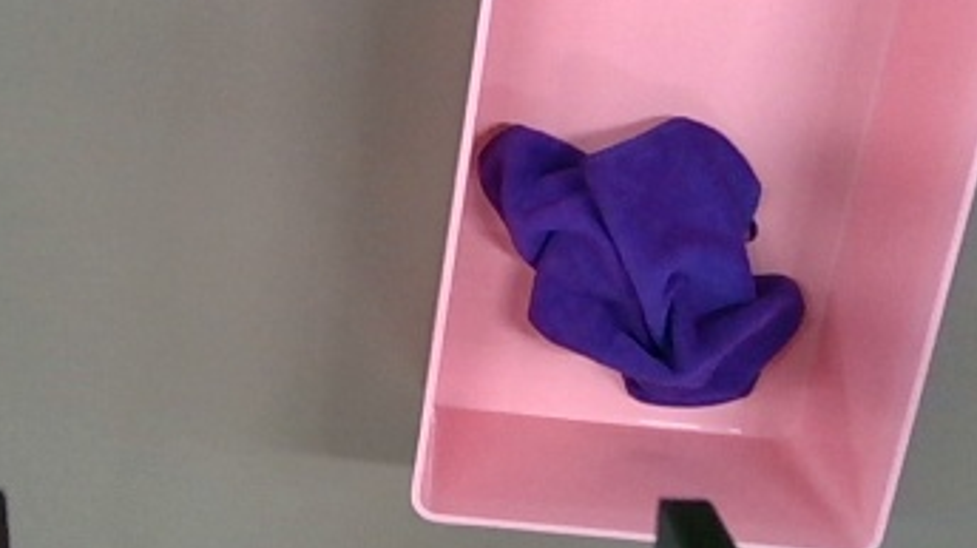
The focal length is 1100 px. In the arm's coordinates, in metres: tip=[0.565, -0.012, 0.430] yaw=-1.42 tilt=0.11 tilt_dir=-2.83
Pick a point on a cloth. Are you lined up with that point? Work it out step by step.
Cloth: pixel (646, 259)
Where the gripper would land: (373, 55)
Offset right in the image ≈ 0.138 m
Offset up in the image ≈ -0.101 m
Image right, in the arm's axes = (cos(yaw), sin(yaw)) = (cos(-1.42), sin(-1.42)) = (0.150, -0.989)
Image up, in the arm's axes = (-sin(yaw), cos(yaw)) = (0.989, 0.150)
Move = offset right * image right + offset up * image up = 0.138 * (0.150, -0.989) + (-0.101) * (0.989, 0.150) = (-0.079, -0.152) m
New position = tip + move = (0.565, -0.012) + (-0.079, -0.152) = (0.486, -0.164) m
Distance to move = sqrt((-0.079)^2 + (-0.152)^2) = 0.171 m
Lined up (within 0.02 m)? 0.171 >= 0.02, so no
